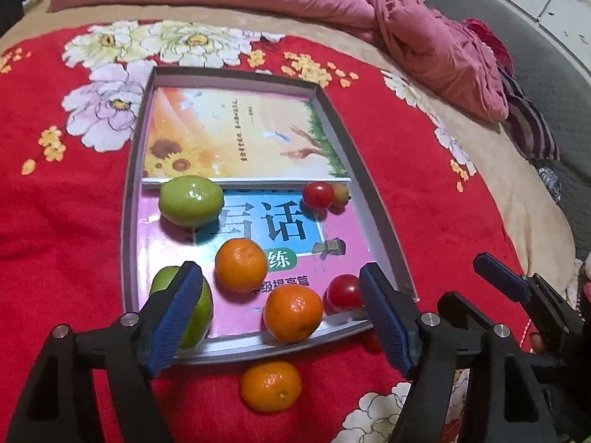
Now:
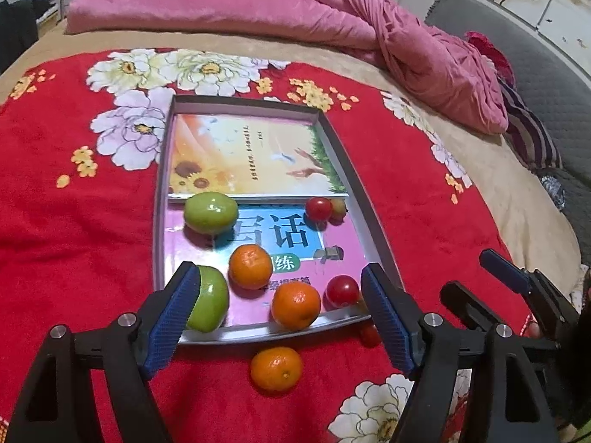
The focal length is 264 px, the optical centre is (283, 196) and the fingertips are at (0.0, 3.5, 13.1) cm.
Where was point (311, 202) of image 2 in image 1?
[309, 187]
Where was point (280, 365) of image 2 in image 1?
[275, 384]
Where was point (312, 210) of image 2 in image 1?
[310, 197]
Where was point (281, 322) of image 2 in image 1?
[275, 333]
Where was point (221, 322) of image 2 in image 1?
[205, 332]
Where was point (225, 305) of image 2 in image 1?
[209, 312]
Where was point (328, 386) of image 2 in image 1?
[330, 401]
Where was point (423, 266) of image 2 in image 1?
[430, 260]
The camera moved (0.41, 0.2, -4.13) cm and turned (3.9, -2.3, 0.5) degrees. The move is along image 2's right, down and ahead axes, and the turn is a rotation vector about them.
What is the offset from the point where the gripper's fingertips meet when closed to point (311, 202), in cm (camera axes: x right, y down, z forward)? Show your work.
Same point in image 1: (309, 187)
Lens distortion: small
With the camera's turn undone = (309, 187) rotated by (-3.9, 2.3, -0.5) degrees = (320, 205)
Shift in x = 320 − 311 = 9 px, too small to triangulate
Depth by eye ≈ 28.2 cm
Right of the camera = (x − centre x) × depth / focal length = (311 − 283) × 28.2 / 264 = 3.0 cm
Down from the camera = (y − centre y) × depth / focal length = (202 − 196) × 28.2 / 264 = 0.6 cm
From the fingertips = (right, down, depth) − fingertips = (3.0, 0.6, 28.2) − (0.0, 3.5, 13.1) = (3.0, -2.9, 15.1) cm
Is that point where the fingertips would close? no
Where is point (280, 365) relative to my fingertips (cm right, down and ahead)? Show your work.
Same point in image 1: (275, 384)
Lens distortion: too large to triangulate
Depth by eye ≈ 17.2 cm
Right of the camera ≈ -0.3 cm
Down from the camera ≈ 12.9 cm
From the fingertips = (right, down, depth) − fingertips = (-0.3, 12.9, 17.2) − (0.0, 3.5, 13.1) = (-0.3, 9.4, 4.1) cm
Is that point where the fingertips would close? no
